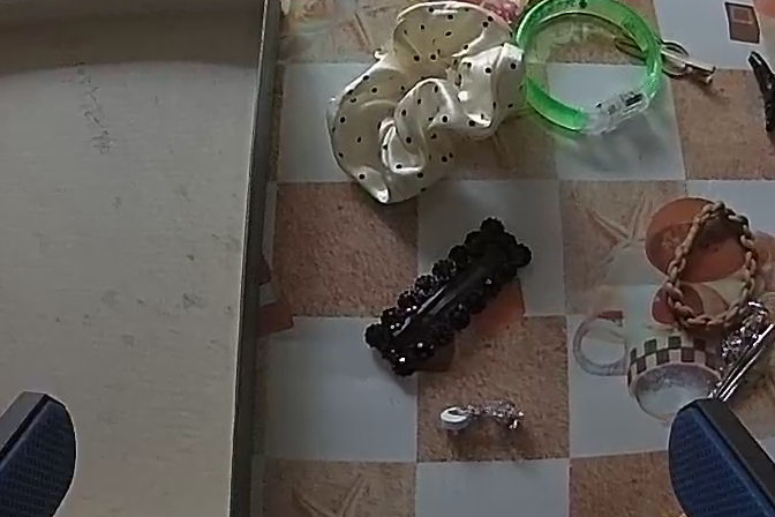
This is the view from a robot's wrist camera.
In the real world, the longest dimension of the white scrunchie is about 3.9 inches.
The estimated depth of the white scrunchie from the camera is 11.9 inches.
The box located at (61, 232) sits 12.9 inches from the camera.
